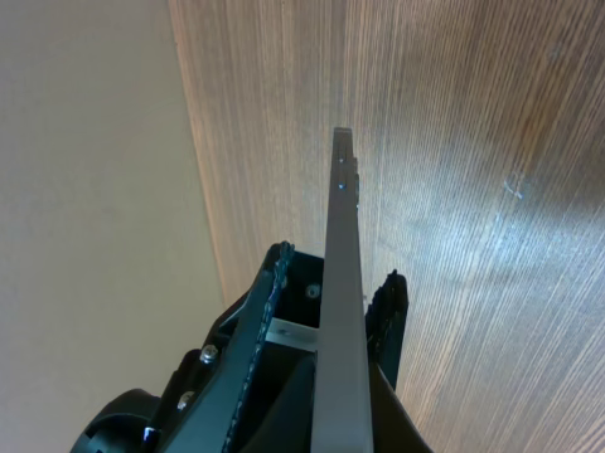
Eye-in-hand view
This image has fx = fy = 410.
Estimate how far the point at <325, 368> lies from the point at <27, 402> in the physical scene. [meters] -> Roughly 0.593 m in a straight line.
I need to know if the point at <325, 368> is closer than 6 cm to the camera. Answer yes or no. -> no
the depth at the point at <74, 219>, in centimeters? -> Close to 46.7 cm.
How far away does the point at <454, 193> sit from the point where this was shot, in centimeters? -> It's 29.9 cm away.
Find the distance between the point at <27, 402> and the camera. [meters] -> 0.526 m from the camera.
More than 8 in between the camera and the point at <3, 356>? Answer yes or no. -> yes
